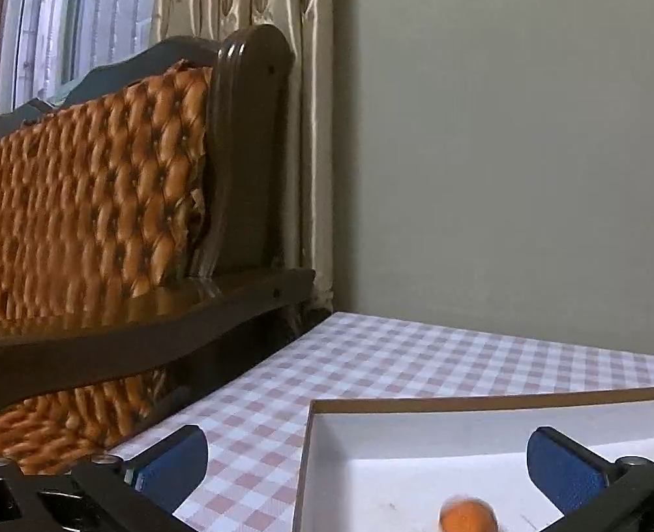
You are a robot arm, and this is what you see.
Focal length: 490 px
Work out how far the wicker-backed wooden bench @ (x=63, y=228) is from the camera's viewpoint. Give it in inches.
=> Approximately 27.4 inches.
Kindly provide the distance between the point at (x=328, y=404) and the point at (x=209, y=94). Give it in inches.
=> Approximately 17.2 inches.
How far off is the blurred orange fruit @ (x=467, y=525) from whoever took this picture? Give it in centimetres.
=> Approximately 21.3 centimetres.
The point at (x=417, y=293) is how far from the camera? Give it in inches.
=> Approximately 26.5 inches.
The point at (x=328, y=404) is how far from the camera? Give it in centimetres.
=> Approximately 30.9 centimetres.
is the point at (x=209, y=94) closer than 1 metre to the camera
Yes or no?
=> Yes.
